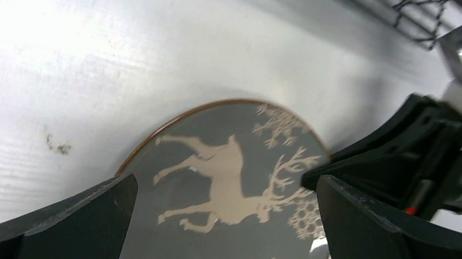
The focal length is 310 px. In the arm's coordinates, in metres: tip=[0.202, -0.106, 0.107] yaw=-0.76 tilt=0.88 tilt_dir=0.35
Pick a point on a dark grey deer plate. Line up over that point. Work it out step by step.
Dark grey deer plate: pixel (225, 211)
Going straight down, the gripper lands at: (173, 155)
Error right in the image ≈ 0.046 m
Error up in the image ≈ -0.053 m
Image right, in the arm's axes = (cos(yaw), sin(yaw)) = (cos(-0.76), sin(-0.76)) = (0.725, -0.689)
Image up, in the arm's axes = (-sin(yaw), cos(yaw)) = (0.689, 0.725)
Move = error right × image right + error up × image up = 0.046 × (0.725, -0.689) + (-0.053) × (0.689, 0.725) = (-0.003, -0.070) m
Goal = tip + move = (0.202, -0.106) + (-0.003, -0.070) = (0.199, -0.176) m
Distance to move = √((-0.003)² + (-0.070)²) = 0.070 m
Lined up before moving (within 0.02 m)? 0.070 ≥ 0.02, so no
